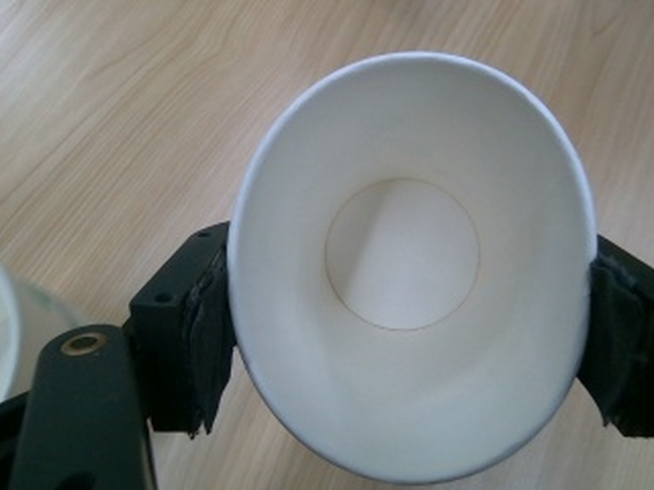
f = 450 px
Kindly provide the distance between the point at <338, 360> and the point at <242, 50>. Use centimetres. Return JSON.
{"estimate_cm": 19.3}
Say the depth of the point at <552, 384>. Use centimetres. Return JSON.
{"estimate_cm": 8.0}
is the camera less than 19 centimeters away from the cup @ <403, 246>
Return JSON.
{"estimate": true}
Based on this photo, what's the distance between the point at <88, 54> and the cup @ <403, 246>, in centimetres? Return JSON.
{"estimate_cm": 20.4}
